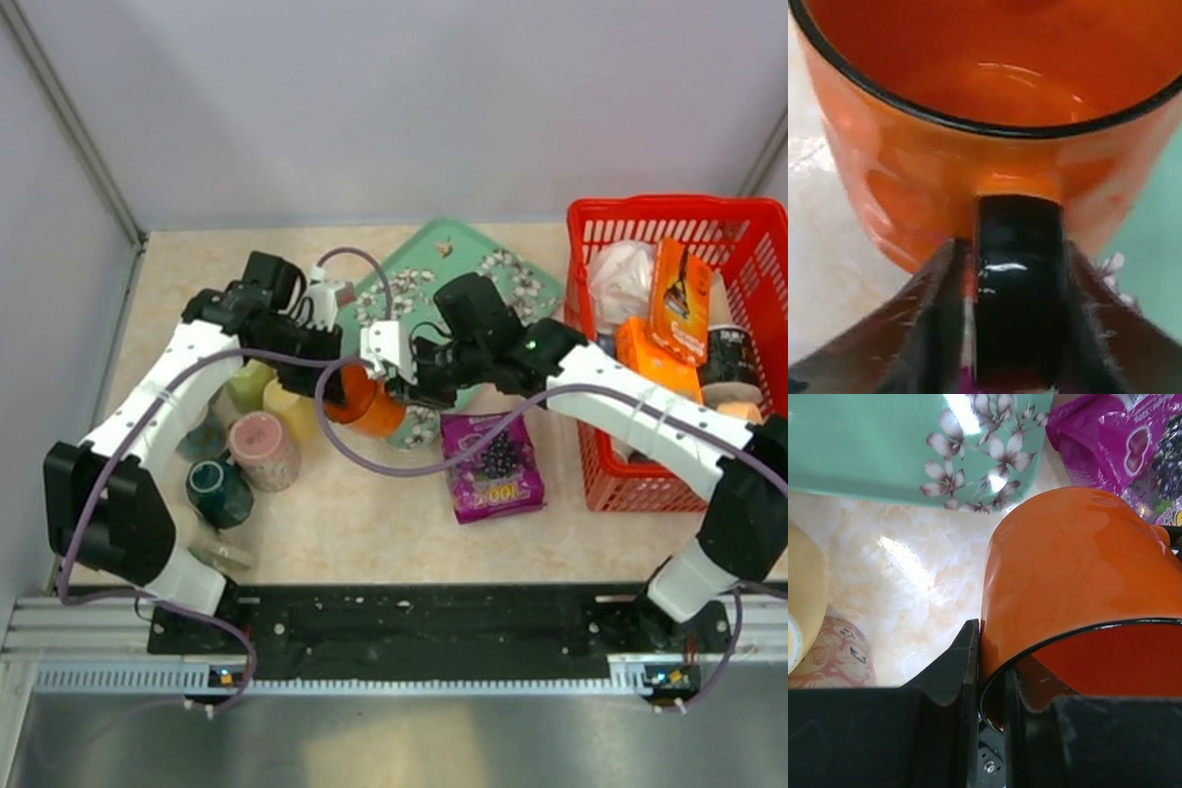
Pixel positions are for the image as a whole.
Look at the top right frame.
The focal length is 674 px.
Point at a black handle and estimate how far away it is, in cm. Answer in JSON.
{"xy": [1019, 283], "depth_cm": 12.2}
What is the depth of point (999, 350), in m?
0.124
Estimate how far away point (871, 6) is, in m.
0.170
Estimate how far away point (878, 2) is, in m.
0.172
